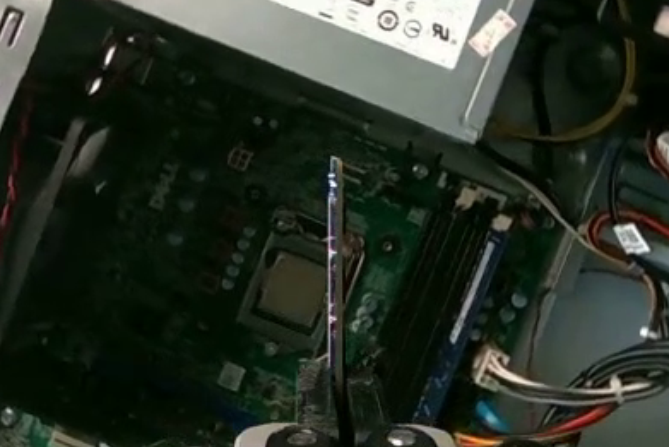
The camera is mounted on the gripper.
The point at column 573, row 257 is 0.000 meters above the table.
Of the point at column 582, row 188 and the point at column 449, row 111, the point at column 449, row 111 is higher.
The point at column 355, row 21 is 0.151 meters above the table.
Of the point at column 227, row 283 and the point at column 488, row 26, the point at column 488, row 26 is higher.
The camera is 0.367 meters above the table.
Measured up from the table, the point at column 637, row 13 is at 0.142 meters.
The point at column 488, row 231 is 0.023 meters above the table.
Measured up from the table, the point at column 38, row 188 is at 0.152 meters.
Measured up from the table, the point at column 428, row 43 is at 0.151 meters.
